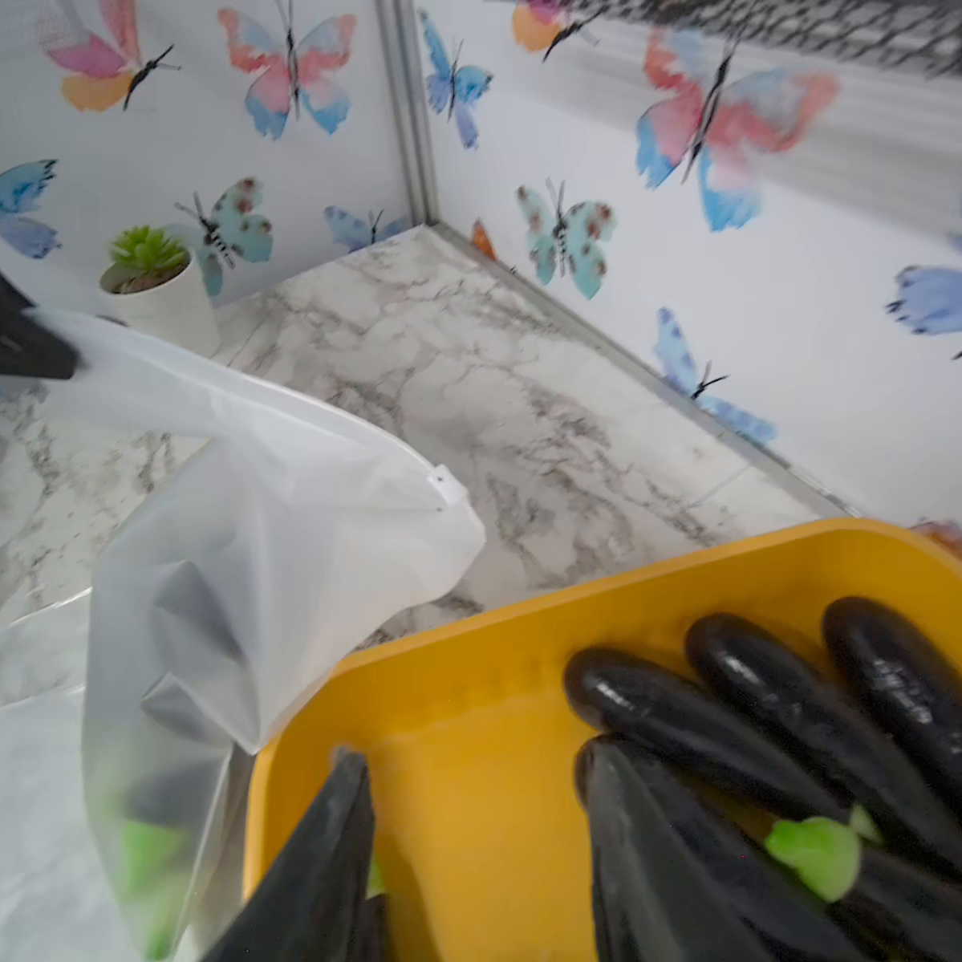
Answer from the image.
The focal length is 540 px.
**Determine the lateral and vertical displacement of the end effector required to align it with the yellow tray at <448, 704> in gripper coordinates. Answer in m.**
left 0.012 meters / down 0.149 meters

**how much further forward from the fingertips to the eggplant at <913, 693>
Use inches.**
about 4.7 inches

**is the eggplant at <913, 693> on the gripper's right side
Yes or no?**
yes

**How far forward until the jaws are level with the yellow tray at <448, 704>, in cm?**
about 15.2 centimeters

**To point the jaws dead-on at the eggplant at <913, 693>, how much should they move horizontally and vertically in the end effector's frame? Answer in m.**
right 0.204 meters / down 0.105 meters

